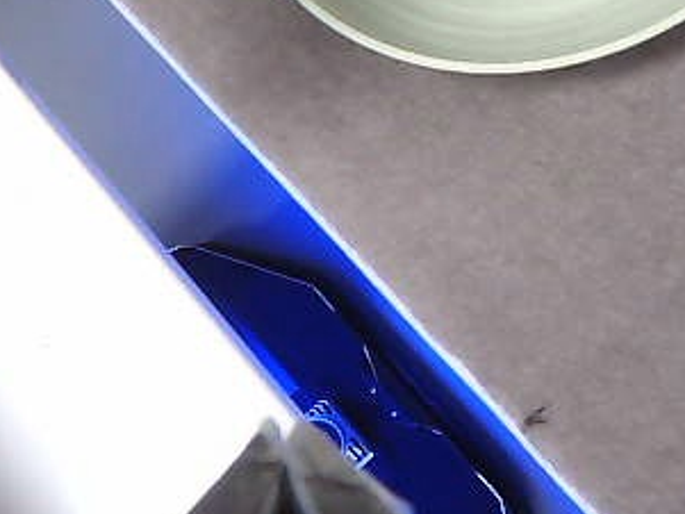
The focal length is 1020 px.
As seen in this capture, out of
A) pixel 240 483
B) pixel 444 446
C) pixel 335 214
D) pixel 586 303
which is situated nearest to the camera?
pixel 240 483

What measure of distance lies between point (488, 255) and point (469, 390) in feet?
0.150

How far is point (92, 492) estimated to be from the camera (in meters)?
0.356

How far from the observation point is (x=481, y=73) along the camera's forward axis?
0.357 meters

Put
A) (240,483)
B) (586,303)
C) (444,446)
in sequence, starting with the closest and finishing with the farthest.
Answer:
(240,483)
(586,303)
(444,446)

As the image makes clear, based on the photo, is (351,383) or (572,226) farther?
(351,383)

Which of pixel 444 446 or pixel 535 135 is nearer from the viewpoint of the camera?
pixel 535 135

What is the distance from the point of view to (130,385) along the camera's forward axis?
0.358 metres

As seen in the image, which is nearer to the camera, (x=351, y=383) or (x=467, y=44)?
(x=467, y=44)

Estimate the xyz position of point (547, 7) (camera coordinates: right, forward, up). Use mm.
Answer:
(69, 351, 84)

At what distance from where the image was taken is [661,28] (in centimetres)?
32.8

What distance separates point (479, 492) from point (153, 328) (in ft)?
2.245

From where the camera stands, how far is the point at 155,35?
38.3 centimetres

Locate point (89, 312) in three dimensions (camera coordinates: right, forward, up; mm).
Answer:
(-91, 366, -20)

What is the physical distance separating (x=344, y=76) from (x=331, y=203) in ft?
0.152

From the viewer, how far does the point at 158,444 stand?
13.88 inches

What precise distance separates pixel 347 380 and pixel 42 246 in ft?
2.154

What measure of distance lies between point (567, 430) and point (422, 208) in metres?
0.087

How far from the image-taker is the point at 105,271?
0.367m

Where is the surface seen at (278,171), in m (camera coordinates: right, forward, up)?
(-0.023, 0.366, 0.031)

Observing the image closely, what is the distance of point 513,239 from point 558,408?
57mm

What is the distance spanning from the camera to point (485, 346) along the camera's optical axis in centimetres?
34.0

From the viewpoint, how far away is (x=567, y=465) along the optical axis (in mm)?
329
